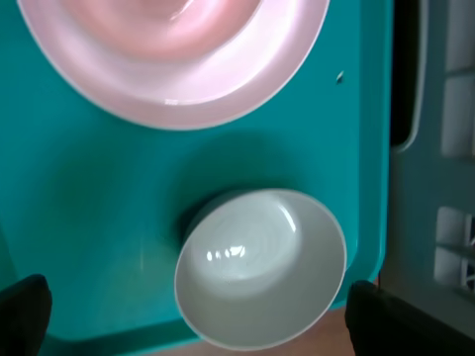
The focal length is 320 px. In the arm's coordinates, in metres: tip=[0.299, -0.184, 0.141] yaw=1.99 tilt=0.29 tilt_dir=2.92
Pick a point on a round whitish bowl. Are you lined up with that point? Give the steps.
Round whitish bowl: pixel (259, 275)
Spot straight below the gripper: (163, 181)
Error right in the image ≈ 0.078 m
Error up in the image ≈ -0.083 m
Image right, in the arm's axes = (cos(yaw), sin(yaw)) = (cos(1.99), sin(1.99)) = (-0.407, 0.913)
Image up, in the arm's axes = (-sin(yaw), cos(yaw)) = (-0.913, -0.407)
Move = error right · image right + error up · image up = 0.078 · (-0.407, 0.913) + (-0.083) · (-0.913, -0.407) = (0.044, 0.105) m
New position = tip + move = (0.299, -0.184) + (0.044, 0.105) = (0.343, -0.079) m
Distance to move = √(0.044² + 0.105²) = 0.114 m
Lined up (within 0.02 m)? 0.114 ≥ 0.02, so no
